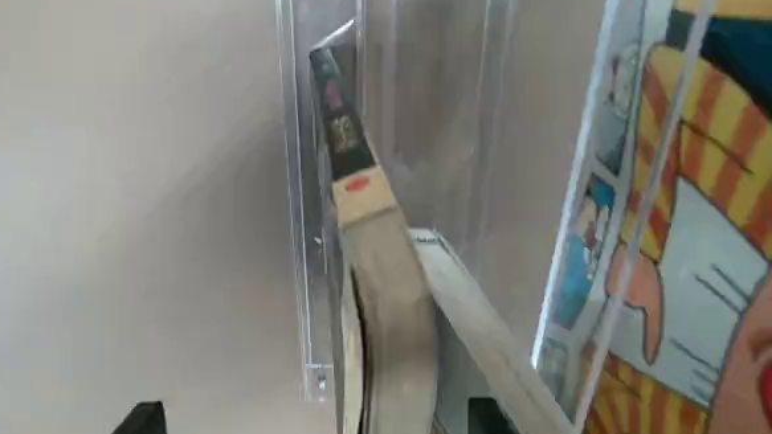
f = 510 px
**Question:** I need to know which of the book @ (375, 286) and the striped cartoon cover @ (693, 236) is closer to the gripper fingertips.
**Answer:** book

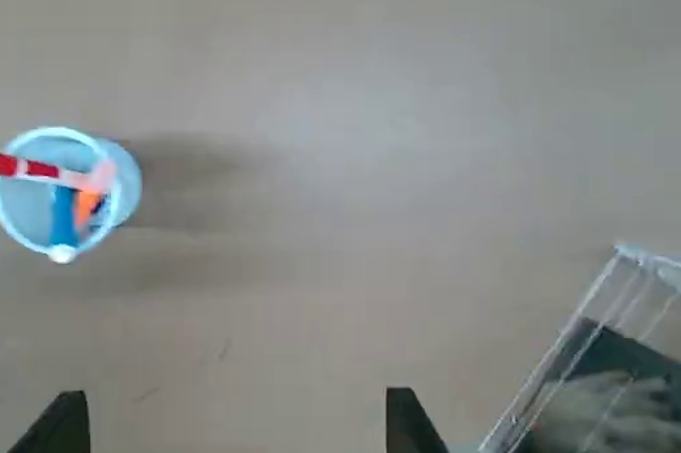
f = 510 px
**Question:** I need to know which of the pen cup @ (59, 197) and the long three-layer storage rack @ (582, 349) is closer to the gripper fingertips.
**Answer:** pen cup

